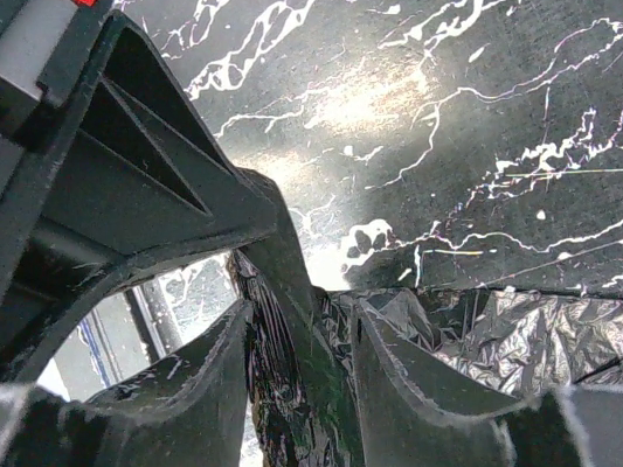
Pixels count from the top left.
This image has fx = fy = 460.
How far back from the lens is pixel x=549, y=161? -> About 0.265 m.
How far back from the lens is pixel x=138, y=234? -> About 0.102 m.
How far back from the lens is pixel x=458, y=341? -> About 0.293 m.
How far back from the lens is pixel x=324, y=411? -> About 0.160 m.
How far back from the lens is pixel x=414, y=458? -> About 0.065 m.
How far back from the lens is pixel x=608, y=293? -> About 0.259 m.
